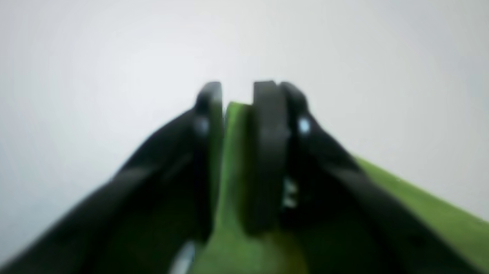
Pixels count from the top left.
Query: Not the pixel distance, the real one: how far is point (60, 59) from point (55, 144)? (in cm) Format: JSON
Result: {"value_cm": 3.1}
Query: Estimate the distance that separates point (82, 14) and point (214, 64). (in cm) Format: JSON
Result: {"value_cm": 5.3}
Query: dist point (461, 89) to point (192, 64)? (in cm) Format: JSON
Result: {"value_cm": 11.9}
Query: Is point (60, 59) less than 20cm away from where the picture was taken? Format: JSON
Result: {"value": true}
